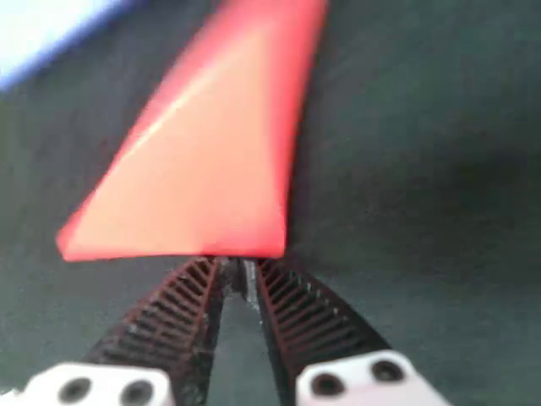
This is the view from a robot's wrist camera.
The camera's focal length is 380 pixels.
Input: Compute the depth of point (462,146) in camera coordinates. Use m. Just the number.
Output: 0.092
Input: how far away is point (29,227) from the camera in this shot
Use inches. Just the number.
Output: 4.8
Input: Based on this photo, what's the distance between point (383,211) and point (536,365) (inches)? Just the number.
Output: 3.2
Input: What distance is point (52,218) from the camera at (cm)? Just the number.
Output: 11.9
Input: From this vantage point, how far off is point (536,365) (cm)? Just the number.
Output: 12.7
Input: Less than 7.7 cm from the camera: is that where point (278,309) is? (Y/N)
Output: N.
